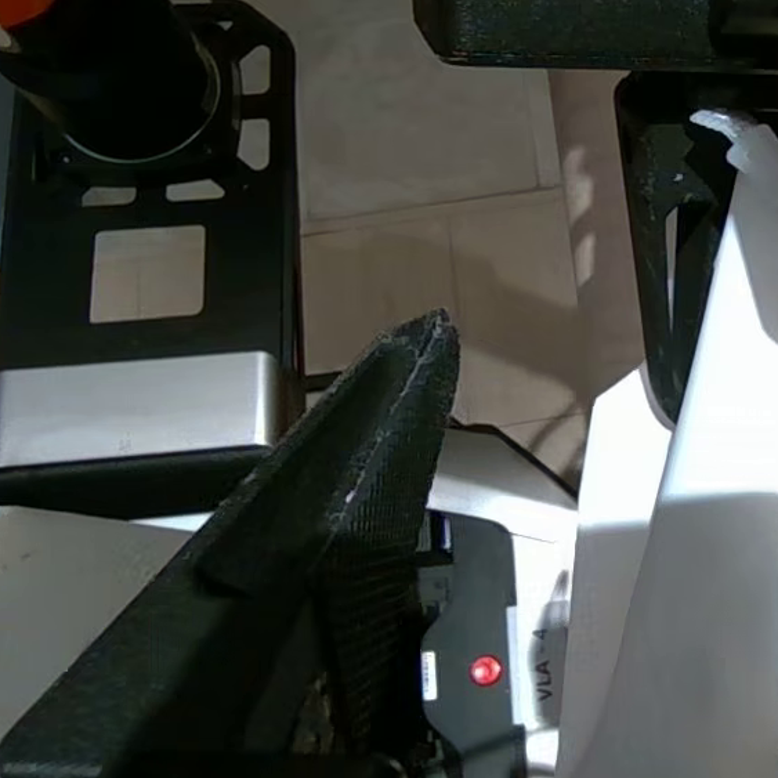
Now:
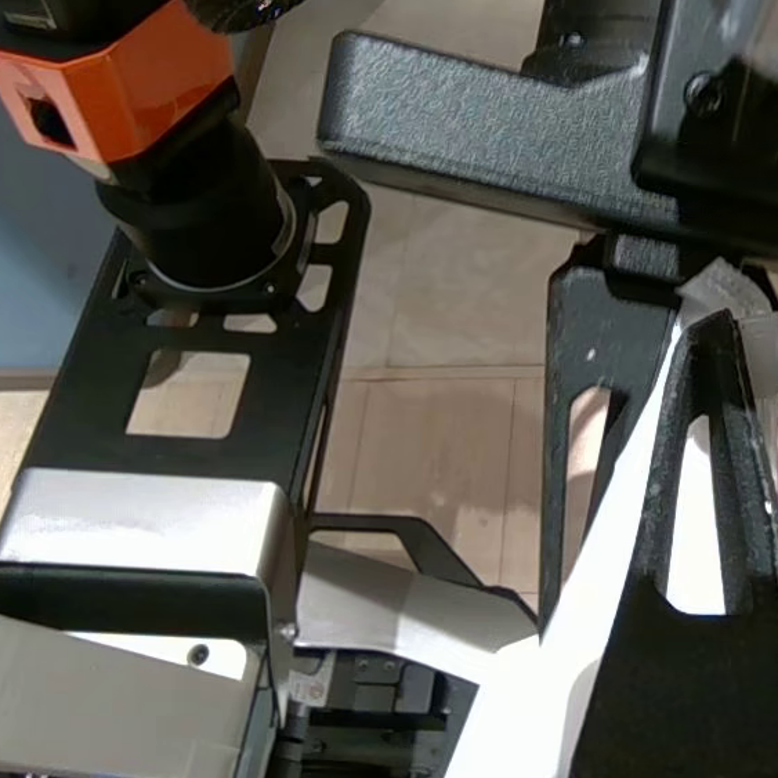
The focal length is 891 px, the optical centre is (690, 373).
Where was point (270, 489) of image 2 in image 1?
[261, 358]
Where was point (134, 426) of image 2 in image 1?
[98, 314]
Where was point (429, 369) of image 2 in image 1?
[354, 218]
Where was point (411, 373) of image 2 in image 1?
[337, 224]
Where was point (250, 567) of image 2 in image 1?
[260, 436]
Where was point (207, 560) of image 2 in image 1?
[216, 436]
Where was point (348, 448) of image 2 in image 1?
hidden
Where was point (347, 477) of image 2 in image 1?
hidden
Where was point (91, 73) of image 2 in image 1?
out of view
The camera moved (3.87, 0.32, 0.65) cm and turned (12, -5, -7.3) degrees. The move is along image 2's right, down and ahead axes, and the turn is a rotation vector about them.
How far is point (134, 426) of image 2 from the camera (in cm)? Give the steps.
Match in image 1: (98, 314)
Lens distortion: small
Corrected for the turn = (98, 314) rotated by (-12, 5, 7.3) degrees = (204, 433)
Shift in x = 204 - 134 = 70 px
Pixels from centre = 204 - 690 = -486 px
Depth = (focal length × move right - pixels from centre × move ahead) / shift = (891 × 3.87 - (-486) × 0.65) / 70 = (3448.17 - (-315.9)) / 70 = 3764.07 / 70 = 53.8 cm
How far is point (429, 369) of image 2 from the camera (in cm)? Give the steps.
Match in image 1: (354, 218)
Lens distortion: small
Corrected for the turn = (354, 218) rotated by (-12, 5, 7.3) degrees = (455, 373)
Shift in x = 455 - 429 = 26 px
Pixels from centre = 455 - 690 = -235 px
Depth = (focal length × move right - pixels from centre × move ahead) / shift = (891 × 3.87 - (-235) × 0.65) / 26 = (3448.17 - (-152.75)) / 26 = 3600.92 / 26 = 138.5 cm
